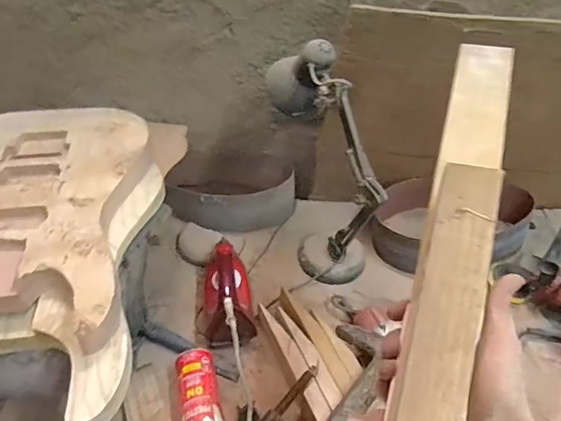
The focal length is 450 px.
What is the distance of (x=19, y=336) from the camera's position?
1.722 feet

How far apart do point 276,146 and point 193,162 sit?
0.676ft

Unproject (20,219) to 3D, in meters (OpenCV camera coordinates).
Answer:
(-0.332, 0.011, 0.581)

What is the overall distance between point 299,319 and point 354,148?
0.323 m

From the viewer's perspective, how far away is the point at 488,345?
36.7 cm

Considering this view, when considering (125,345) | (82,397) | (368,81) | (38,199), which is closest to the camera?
(82,397)

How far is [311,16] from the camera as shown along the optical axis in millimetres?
934

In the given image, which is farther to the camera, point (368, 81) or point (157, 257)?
point (157, 257)

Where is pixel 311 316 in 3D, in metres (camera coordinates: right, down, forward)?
(0.057, 0.194, 0.831)

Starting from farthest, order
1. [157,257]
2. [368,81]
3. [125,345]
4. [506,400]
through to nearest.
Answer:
[157,257], [368,81], [125,345], [506,400]

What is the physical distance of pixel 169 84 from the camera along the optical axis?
1052 mm

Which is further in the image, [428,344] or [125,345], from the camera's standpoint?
[125,345]

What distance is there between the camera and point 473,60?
0.534 meters

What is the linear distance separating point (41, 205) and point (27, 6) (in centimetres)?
53.5

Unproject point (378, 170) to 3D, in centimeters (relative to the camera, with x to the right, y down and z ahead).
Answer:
(19.3, -7.7, 88.9)

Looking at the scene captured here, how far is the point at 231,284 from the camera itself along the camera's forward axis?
82.8cm

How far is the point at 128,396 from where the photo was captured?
76.1 centimetres

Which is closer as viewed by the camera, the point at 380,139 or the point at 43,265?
the point at 43,265

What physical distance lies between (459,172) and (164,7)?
741 mm

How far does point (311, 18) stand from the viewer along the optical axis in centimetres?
93.5

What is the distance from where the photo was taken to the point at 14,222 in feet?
1.890

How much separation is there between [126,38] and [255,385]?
0.744 metres

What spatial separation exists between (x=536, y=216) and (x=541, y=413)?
19.59 inches
